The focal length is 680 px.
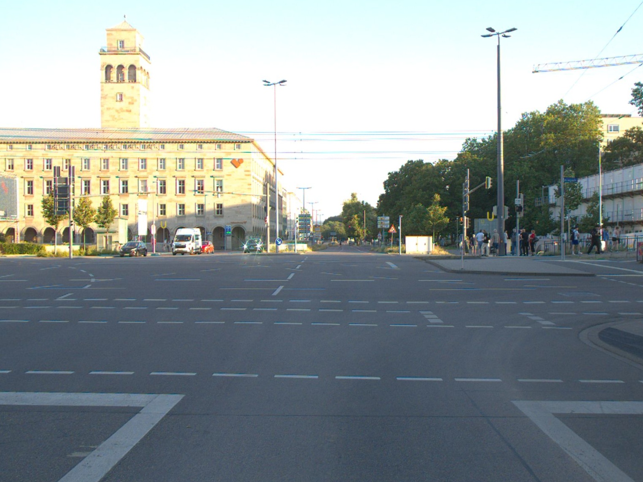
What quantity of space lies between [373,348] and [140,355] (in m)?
3.18

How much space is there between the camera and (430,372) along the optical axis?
801 cm

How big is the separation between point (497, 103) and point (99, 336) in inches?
1559

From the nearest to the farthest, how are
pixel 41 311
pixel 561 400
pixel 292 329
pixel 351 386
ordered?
1. pixel 561 400
2. pixel 351 386
3. pixel 292 329
4. pixel 41 311

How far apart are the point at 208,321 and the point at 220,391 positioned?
5469mm

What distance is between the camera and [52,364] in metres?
8.42

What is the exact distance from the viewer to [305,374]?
7.89 meters

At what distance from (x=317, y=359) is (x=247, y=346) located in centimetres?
135

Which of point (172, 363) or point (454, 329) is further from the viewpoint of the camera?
point (454, 329)

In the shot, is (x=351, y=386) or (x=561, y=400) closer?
(x=561, y=400)

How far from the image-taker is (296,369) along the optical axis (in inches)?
325

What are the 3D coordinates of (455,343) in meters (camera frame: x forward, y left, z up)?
(10.26, -2.03, -1.47)

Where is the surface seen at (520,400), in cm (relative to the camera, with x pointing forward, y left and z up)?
(672, -198, -152)

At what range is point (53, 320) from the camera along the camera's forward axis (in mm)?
12584

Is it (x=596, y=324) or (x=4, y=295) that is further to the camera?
(x=4, y=295)

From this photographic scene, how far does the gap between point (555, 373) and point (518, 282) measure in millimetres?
13302

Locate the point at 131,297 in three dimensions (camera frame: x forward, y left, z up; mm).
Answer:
(17319, 4747, -1339)

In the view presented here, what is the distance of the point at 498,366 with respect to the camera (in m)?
8.42

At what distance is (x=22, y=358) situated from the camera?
8806 mm

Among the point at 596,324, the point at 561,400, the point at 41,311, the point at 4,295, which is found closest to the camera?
the point at 561,400

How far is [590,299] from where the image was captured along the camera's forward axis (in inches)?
644

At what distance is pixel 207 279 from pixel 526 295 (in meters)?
10.8

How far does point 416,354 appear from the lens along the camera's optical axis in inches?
363
